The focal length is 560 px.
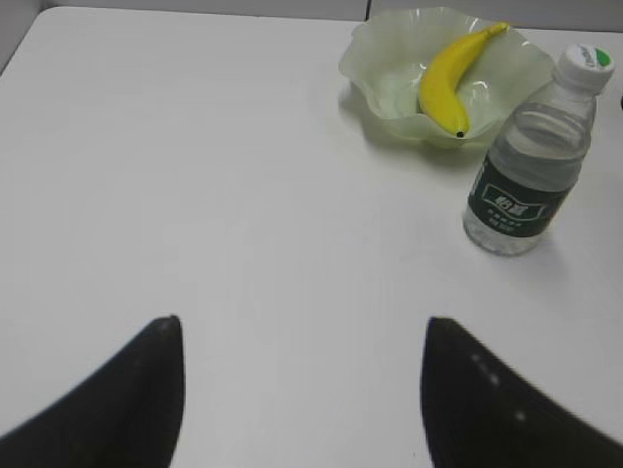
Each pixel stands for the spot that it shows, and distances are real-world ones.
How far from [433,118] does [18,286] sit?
37.0 cm

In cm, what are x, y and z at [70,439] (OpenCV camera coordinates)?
(-3.1, 2.7, 7.4)

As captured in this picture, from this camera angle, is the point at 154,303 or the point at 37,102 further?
the point at 37,102

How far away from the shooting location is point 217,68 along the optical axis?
0.60 metres

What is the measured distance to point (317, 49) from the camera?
0.64 m

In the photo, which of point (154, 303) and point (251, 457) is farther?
point (154, 303)

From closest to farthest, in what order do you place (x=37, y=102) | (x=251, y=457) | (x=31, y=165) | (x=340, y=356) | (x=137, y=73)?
(x=251, y=457) < (x=340, y=356) < (x=31, y=165) < (x=37, y=102) < (x=137, y=73)

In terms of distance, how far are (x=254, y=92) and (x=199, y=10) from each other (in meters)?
0.17

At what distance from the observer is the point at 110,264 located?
1.402ft

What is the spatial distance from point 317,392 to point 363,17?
493mm

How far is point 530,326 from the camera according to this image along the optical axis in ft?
1.40

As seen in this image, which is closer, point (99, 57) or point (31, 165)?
point (31, 165)

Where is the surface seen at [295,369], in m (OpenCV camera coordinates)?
(-0.011, 0.092, 0.386)

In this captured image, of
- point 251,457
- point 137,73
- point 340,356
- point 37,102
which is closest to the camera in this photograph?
point 251,457

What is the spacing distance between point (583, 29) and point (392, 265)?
0.48m

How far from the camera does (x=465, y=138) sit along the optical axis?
48.8cm

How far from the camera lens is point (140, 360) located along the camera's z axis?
96mm

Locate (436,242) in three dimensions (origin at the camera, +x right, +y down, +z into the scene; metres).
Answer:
(0.103, 0.007, 0.471)

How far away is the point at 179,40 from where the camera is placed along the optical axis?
2.077 ft

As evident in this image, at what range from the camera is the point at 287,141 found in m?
0.54

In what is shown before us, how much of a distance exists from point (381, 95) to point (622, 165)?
0.785ft

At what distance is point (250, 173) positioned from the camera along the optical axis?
504 millimetres

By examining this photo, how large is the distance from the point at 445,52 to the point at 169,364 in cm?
56.0
